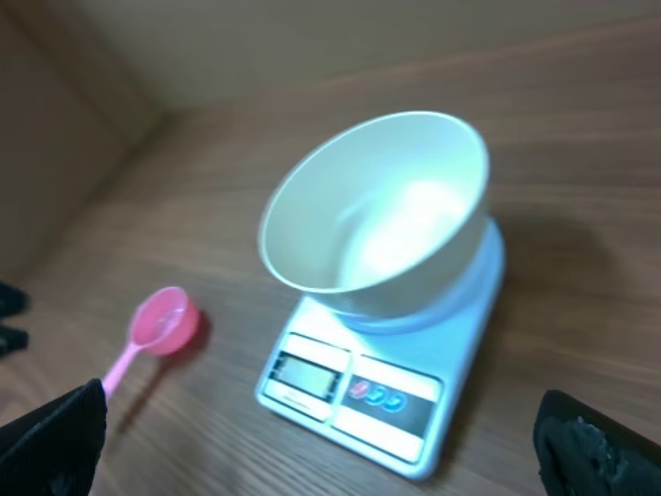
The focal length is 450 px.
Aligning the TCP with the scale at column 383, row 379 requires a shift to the right.
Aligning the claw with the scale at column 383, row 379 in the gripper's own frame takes 41 mm right and 138 mm down.
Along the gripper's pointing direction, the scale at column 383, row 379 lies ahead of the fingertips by 169 mm.
